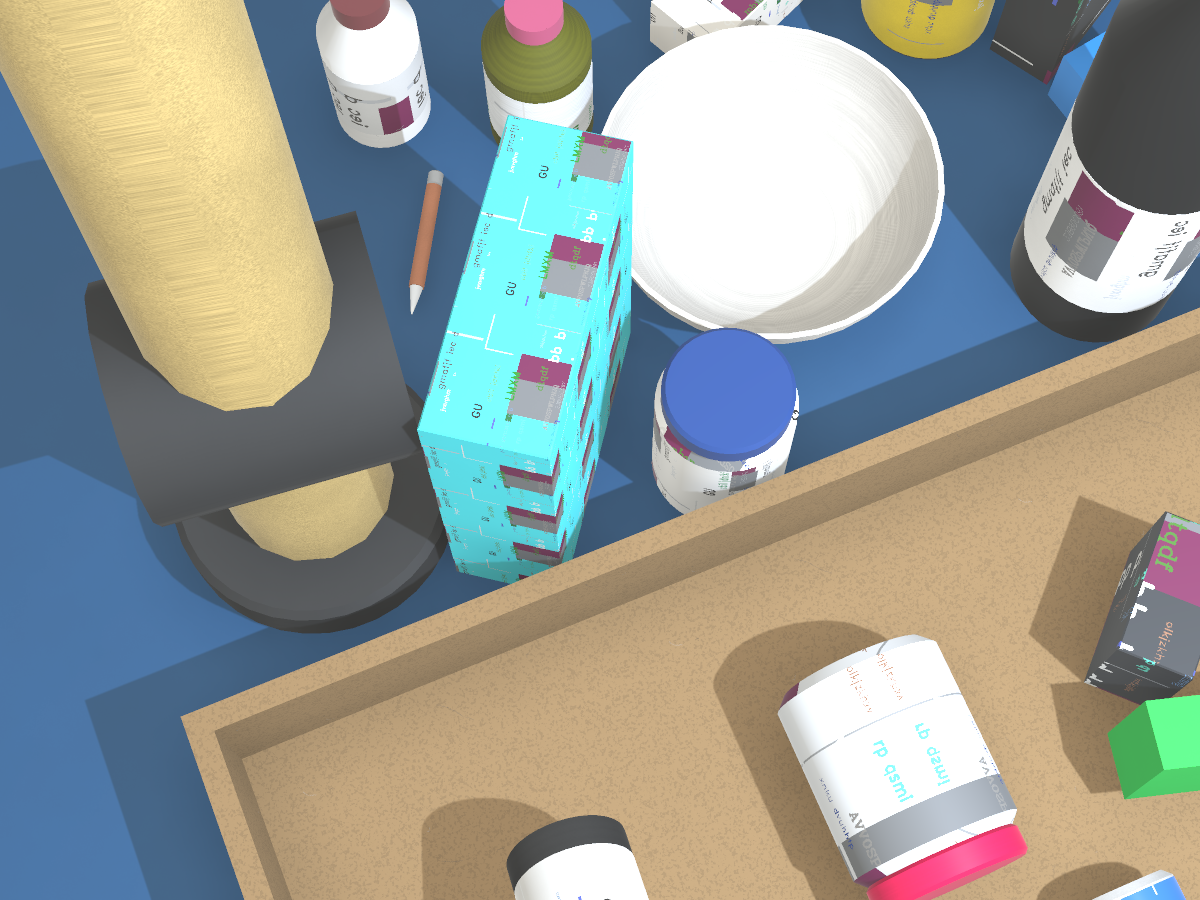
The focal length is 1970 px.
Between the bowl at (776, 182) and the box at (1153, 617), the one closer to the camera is the box.
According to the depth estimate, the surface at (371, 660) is 36.7 in from the camera.
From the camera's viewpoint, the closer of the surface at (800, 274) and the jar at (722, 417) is the jar at (722, 417).
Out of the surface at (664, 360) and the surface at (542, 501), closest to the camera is the surface at (542, 501).
